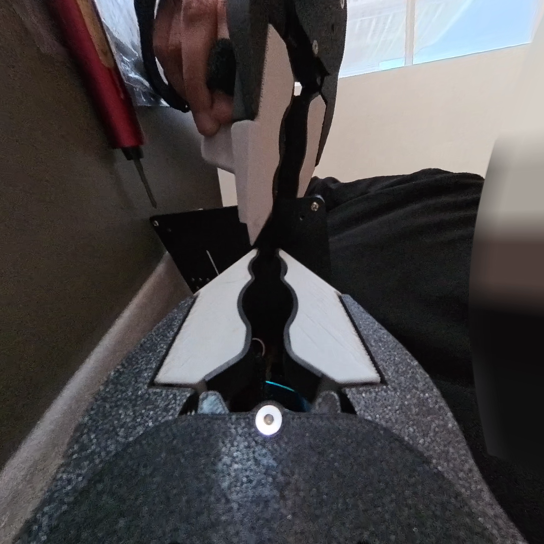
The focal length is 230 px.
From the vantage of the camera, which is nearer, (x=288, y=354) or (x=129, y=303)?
(x=288, y=354)

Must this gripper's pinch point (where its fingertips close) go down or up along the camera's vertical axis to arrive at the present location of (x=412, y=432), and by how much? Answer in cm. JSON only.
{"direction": "down", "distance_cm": 5.2}

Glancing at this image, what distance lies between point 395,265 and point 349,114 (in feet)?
4.821

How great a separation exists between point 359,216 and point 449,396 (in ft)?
0.779

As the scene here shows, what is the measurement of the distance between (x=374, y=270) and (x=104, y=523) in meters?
0.286

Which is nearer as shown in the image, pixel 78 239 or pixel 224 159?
pixel 78 239

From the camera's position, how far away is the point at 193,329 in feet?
0.260

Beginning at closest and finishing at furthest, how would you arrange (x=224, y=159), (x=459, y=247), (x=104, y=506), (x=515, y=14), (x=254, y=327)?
(x=104, y=506) < (x=224, y=159) < (x=254, y=327) < (x=459, y=247) < (x=515, y=14)

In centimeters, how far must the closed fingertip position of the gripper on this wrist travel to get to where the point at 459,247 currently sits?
24.4

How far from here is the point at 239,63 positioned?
0.331ft

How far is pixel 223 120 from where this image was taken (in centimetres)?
13.2

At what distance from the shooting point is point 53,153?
0.108 metres

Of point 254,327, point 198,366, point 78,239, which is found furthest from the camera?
point 254,327

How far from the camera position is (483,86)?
125.2 cm

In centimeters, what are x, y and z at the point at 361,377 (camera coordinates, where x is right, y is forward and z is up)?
(2.5, 6.4, -3.0)

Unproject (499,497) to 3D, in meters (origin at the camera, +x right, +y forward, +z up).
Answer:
(0.166, 0.166, -0.164)

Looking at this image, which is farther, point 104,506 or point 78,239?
point 78,239

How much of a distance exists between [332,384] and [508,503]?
0.742ft

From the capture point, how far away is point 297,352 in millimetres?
72

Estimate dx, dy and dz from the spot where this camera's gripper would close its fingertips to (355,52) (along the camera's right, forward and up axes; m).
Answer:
(0.547, 1.342, 1.425)

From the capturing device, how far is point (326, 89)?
5.96 inches

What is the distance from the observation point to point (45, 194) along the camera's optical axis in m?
0.103

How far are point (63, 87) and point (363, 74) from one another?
173.1 cm

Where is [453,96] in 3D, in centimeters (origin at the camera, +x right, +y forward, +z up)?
(102.3, 128.5, 99.0)

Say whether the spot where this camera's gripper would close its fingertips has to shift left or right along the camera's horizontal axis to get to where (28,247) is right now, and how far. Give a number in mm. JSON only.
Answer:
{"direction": "left", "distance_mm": 102}

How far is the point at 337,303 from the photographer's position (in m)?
0.091

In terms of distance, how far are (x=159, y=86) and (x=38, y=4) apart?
0.082 meters
